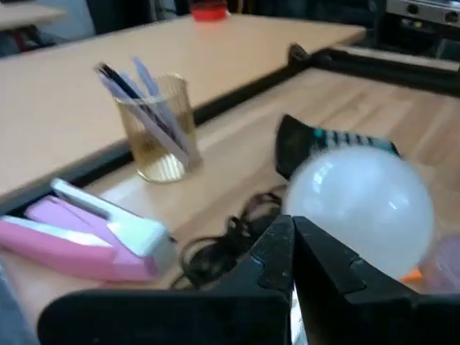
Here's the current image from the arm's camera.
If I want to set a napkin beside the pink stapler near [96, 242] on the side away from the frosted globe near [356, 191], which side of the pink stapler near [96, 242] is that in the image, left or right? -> left
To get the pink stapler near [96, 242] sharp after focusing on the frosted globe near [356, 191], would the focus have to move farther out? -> yes
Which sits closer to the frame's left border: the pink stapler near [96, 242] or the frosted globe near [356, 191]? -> the pink stapler
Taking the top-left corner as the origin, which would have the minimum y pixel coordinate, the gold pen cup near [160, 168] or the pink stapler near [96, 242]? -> the gold pen cup
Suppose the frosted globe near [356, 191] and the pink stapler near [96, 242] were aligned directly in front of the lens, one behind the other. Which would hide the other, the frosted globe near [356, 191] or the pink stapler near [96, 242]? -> the frosted globe
